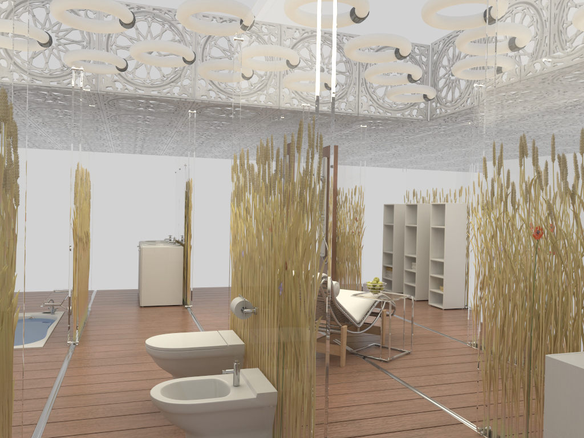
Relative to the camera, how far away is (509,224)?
2.77 metres

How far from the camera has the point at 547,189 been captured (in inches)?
99.3

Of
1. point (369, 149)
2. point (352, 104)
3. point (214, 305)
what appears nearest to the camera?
point (214, 305)

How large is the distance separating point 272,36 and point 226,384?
1.91 metres

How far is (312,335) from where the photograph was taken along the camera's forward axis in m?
2.13

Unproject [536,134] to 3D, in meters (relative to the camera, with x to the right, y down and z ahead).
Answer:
(1.26, -0.44, 2.60)

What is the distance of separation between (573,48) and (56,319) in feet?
18.5

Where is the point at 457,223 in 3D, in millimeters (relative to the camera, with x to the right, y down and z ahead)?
(2278, 67, 6977)

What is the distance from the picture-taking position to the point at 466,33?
4.89 m

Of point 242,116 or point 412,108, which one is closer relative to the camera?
point 242,116

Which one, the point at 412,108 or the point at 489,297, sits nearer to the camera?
the point at 489,297

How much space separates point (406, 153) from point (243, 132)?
567 centimetres

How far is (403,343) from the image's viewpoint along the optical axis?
4.74 meters

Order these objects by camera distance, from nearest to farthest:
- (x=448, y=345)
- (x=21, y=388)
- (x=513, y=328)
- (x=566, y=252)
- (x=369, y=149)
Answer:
(x=21, y=388), (x=566, y=252), (x=513, y=328), (x=448, y=345), (x=369, y=149)

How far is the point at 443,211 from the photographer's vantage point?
24.0 feet

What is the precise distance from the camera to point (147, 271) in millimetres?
6687

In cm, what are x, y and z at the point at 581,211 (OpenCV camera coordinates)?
(134, -3, 233)

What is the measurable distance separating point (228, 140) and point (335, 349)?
23.2ft

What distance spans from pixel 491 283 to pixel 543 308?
0.39 meters

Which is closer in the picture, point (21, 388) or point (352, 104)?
point (21, 388)

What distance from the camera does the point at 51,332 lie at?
17.1ft

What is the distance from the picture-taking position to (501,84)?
9.35ft

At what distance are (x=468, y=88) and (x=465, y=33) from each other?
2.40 m
